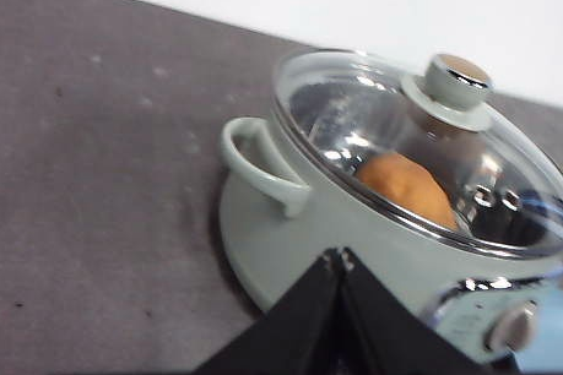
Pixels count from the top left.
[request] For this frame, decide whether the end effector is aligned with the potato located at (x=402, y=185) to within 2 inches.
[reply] no
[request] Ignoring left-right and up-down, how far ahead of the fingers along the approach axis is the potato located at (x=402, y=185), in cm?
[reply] 25.2 centimetres
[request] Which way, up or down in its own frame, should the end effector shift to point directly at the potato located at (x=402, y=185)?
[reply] down
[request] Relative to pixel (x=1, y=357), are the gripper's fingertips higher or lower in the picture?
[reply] higher
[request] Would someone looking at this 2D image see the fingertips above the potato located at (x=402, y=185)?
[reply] no
